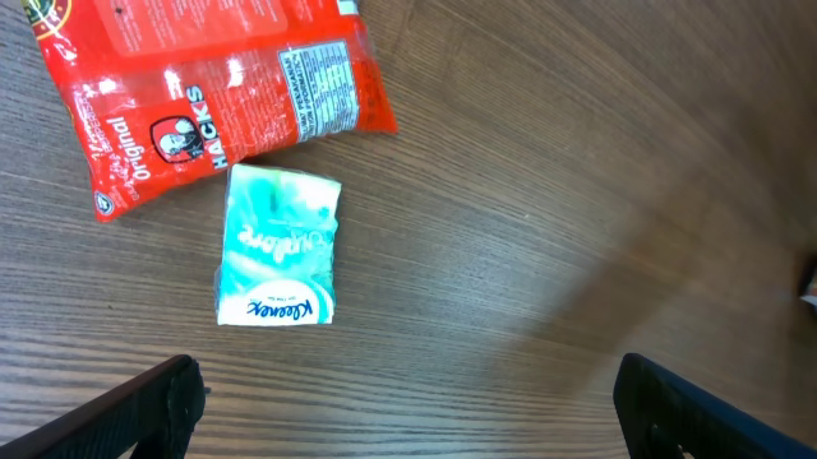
**Question:** Gripper needs to line up with the red snack bag at [202, 82]. Right or left?
**Answer:** left

**Question:** is the packet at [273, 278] sitting to the left of the fingers?
**Answer:** Yes

**Question:** Up or down: where is the packet in the image relative to the red snack bag at [202, 82]?
**Answer:** down

